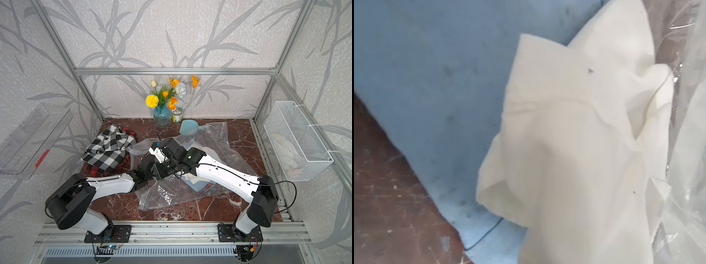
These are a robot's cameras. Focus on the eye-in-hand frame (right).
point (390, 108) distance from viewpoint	12.3 cm
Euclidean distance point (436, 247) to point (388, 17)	10.7 cm
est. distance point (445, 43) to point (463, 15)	1.6 cm
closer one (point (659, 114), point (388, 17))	Point (388, 17)
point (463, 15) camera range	12.9 cm
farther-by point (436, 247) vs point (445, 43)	2.1 cm
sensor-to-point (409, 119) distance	12.7 cm
